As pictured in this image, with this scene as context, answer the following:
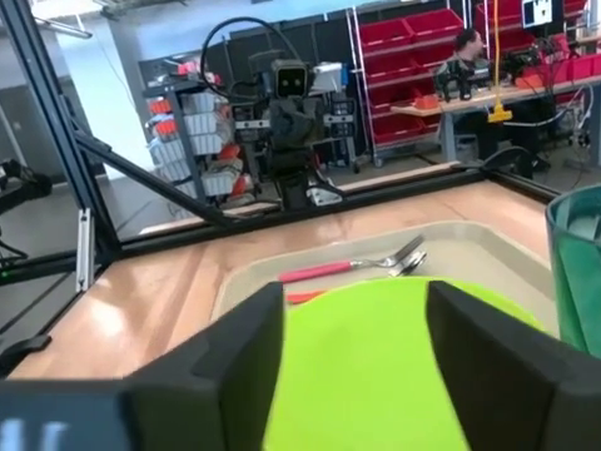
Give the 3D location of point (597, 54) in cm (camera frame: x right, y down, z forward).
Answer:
(192.6, -110.7, 251.9)

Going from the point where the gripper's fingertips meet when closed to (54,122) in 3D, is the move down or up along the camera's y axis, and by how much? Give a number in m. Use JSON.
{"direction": "up", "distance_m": 0.190}

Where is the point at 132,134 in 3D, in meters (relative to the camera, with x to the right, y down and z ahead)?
(-2.018, -1.092, 4.916)

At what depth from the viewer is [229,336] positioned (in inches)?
2.84

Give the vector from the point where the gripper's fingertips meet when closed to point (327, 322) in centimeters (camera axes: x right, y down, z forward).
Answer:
(1.2, 7.5, 28.3)

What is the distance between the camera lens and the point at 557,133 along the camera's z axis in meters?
3.344

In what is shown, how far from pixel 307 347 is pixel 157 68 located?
510.1 cm

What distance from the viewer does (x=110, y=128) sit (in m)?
4.815

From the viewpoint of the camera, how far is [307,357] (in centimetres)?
35.5

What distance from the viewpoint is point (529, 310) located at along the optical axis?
36.3 cm

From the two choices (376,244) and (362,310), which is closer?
(362,310)

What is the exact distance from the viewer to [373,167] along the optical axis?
166.77 inches

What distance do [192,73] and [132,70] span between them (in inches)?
95.57

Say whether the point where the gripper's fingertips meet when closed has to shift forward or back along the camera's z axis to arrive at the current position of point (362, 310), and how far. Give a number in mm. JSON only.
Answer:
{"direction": "forward", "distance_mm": 290}

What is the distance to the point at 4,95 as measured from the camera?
4367 mm

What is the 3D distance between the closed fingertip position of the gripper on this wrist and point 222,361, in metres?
0.053

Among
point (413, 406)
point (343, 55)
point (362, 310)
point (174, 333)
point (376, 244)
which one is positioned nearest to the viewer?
point (413, 406)

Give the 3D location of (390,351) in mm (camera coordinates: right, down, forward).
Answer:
(78, 109, 346)

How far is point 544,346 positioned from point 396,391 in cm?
26.1

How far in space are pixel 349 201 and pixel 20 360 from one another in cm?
54.1

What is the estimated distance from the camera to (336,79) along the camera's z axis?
4.170 m

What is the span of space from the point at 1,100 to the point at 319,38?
11.317 ft

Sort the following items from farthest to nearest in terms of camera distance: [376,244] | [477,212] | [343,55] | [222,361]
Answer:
[343,55] → [477,212] → [376,244] → [222,361]

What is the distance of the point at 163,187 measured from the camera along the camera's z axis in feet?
2.376

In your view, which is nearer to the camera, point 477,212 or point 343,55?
point 477,212

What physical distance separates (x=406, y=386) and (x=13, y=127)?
531.7 centimetres

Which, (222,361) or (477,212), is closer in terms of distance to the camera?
(222,361)
